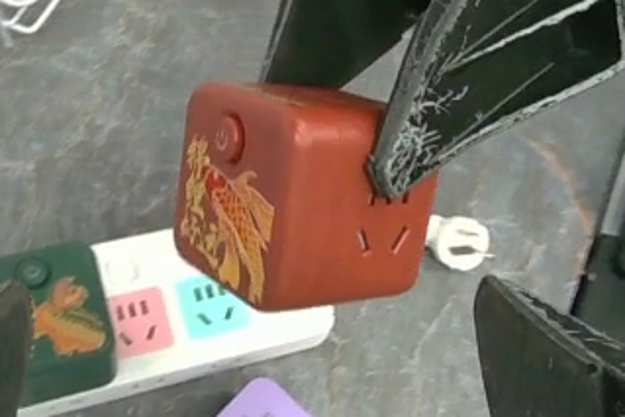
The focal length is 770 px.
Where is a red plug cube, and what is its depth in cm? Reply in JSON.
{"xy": [298, 196], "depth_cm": 19.5}
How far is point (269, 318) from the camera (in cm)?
40.6
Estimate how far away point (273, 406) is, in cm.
38.3
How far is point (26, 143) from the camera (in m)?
0.47
